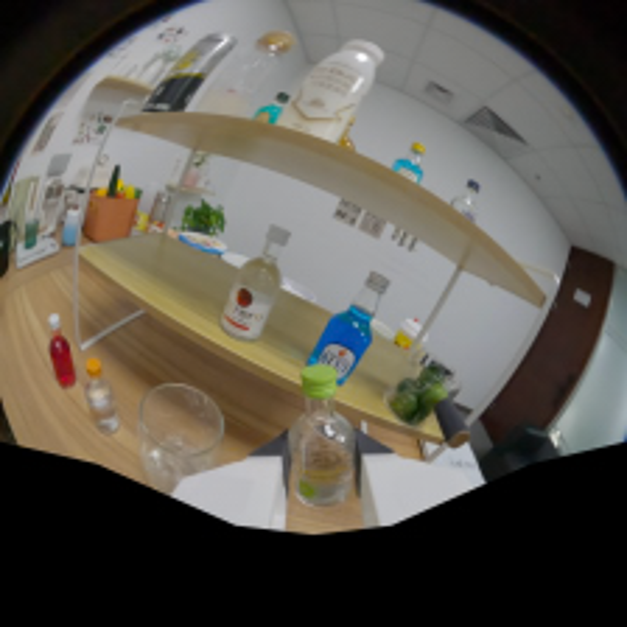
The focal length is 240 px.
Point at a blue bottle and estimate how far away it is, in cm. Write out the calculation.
Pixel: (348, 337)
Endpoints: (336, 315), (372, 337)
Size in pixels = sqrt((372 - 336)**2 + (337 - 315)**2) = 42 px
True size ~ 3.4 cm
Depth = focal length * true size / size in pixels = 240 * 3.4 / 42 = 19.4 cm
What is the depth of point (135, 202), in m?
0.557
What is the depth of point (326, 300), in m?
2.064
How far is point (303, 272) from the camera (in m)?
2.002
